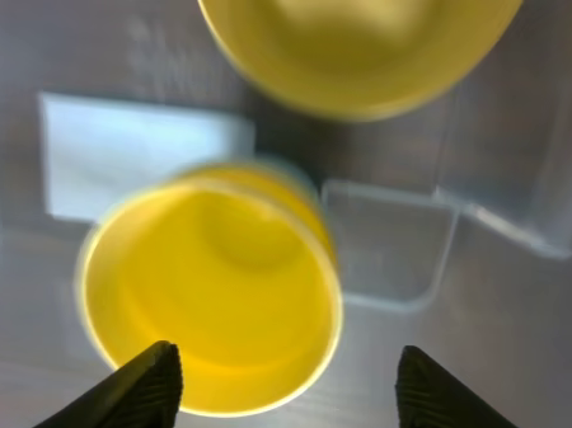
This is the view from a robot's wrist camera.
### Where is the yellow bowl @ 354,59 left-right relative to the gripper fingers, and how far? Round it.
3 cm to the right

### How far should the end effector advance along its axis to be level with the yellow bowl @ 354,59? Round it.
approximately 15 cm

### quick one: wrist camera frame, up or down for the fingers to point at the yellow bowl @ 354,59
up

